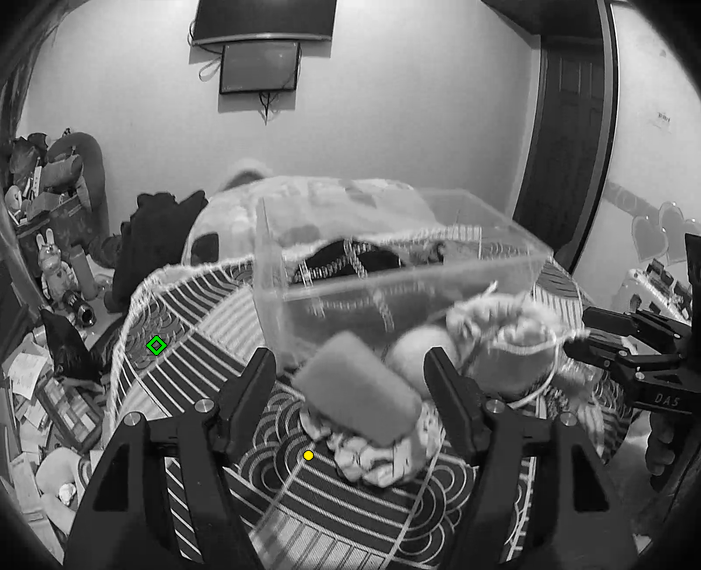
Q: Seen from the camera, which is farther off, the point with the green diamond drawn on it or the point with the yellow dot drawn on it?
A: The point with the green diamond drawn on it
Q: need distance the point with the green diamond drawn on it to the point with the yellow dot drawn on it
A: 16.6 cm
